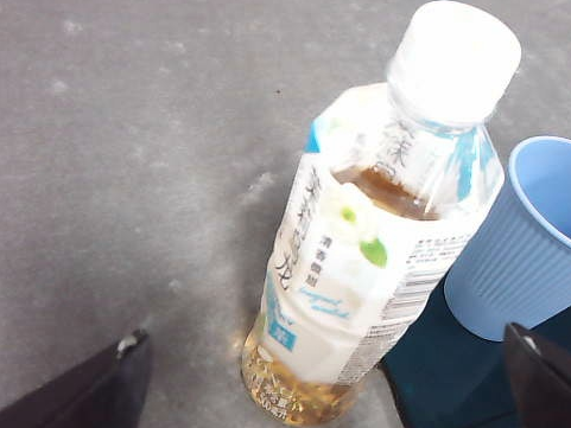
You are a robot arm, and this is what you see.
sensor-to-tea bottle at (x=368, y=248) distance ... 16.0 centimeters
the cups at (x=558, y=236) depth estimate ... 23.8 centimeters
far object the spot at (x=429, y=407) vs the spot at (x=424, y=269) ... the spot at (x=429, y=407)
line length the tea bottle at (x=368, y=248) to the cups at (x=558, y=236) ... 12.6 centimeters
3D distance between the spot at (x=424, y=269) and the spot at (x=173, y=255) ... 19.4 centimeters
